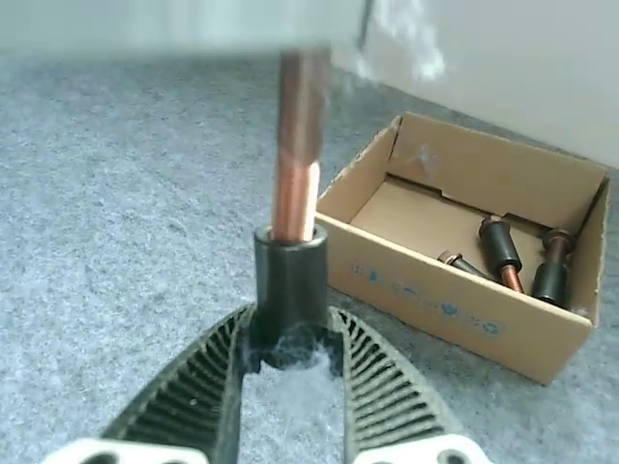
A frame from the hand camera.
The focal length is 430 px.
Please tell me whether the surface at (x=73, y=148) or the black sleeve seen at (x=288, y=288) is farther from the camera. the surface at (x=73, y=148)
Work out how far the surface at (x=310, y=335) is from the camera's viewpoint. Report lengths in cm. 10.9 centimetres
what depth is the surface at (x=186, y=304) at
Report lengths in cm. 26.0 centimetres
